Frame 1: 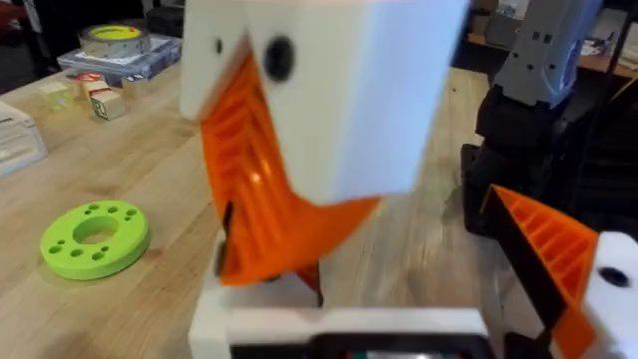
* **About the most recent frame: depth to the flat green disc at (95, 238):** 35.5 cm
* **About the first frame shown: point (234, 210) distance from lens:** 12.9 cm
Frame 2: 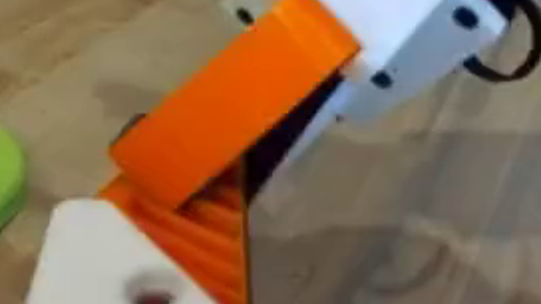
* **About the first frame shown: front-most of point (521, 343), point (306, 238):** Point (306, 238)
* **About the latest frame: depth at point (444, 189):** 43.8 cm
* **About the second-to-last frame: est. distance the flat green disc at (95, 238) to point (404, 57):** 36.9 cm
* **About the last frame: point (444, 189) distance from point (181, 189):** 31.6 cm
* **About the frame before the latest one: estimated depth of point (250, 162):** 12.3 cm
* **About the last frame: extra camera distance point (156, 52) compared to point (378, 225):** 9.3 cm
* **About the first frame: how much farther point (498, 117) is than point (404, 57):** 31.7 cm
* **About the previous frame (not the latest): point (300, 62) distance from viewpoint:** 8.7 cm
